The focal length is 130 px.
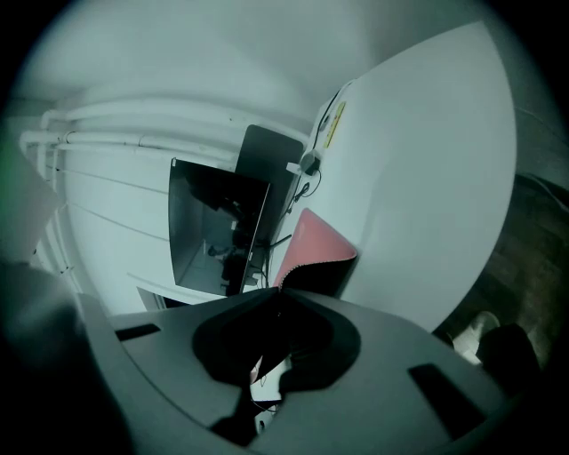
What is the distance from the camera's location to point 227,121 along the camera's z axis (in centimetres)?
46.1

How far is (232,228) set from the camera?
49.9cm

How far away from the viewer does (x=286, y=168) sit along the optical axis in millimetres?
538

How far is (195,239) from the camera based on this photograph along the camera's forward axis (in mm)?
491

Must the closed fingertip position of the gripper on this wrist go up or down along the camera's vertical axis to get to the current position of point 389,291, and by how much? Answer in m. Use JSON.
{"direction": "down", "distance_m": 0.027}

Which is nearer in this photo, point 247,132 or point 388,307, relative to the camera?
point 388,307

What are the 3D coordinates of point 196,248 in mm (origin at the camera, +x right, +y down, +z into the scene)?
(-369, 103, 508)

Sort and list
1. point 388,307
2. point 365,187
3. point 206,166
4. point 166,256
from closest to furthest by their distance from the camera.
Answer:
point 388,307 → point 365,187 → point 206,166 → point 166,256

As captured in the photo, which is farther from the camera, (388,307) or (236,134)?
(236,134)

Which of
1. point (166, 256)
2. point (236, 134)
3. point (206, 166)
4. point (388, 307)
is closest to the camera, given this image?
point (388, 307)

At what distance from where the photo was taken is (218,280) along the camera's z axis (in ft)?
1.97

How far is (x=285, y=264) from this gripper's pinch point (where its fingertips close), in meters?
0.36

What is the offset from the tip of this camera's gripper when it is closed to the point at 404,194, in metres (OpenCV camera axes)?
(0.160, -0.091, 0.029)

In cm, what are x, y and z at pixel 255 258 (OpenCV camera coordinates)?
(-14.3, 17.6, 67.6)

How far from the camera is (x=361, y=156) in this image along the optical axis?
0.22m

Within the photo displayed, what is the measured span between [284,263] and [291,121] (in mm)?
611

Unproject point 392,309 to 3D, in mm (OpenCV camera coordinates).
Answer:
(125, 98, 114)

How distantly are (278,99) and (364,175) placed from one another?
58.0 centimetres

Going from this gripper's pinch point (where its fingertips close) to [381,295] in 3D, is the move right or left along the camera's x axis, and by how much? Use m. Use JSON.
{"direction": "right", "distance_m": 0.129}

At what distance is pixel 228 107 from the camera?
445 mm

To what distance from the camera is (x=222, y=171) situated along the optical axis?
0.41m

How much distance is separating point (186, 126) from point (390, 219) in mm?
823

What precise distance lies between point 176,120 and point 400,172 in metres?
0.86

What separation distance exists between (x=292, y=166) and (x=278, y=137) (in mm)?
131

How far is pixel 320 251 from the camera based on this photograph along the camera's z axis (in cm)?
28.6

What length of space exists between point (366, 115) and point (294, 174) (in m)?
0.37

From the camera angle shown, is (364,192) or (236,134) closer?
(364,192)
